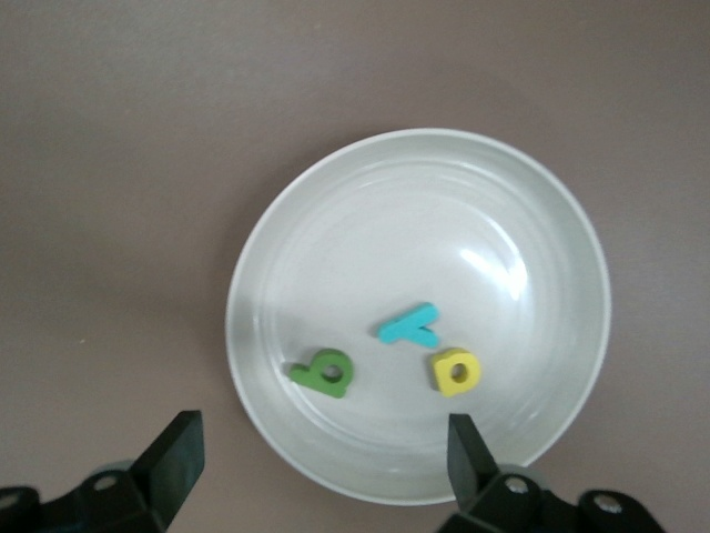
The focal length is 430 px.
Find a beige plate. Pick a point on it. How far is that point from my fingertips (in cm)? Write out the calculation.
Where the fingertips would meet: at (329, 424), depth ~ 16.4 cm
Beige plate: at (366, 245), depth ~ 22.9 cm
Ahead = object depth - fingertip depth = 22.9 - 16.4 = 6.5 cm
Right of the fingertips ~ 1.5 cm
Down from the fingertips ~ -7.2 cm
Distance = sqrt(ahead**2 + right**2 + down**2) = sqrt(6.5**2 + 1.5**2 + (-7.2)**2) = 9.8 cm
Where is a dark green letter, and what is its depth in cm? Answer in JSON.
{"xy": [325, 373], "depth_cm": 23.9}
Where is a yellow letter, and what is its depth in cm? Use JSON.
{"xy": [454, 372], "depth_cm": 24.5}
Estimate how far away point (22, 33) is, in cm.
20.3
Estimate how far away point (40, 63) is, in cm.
20.6
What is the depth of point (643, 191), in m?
0.244
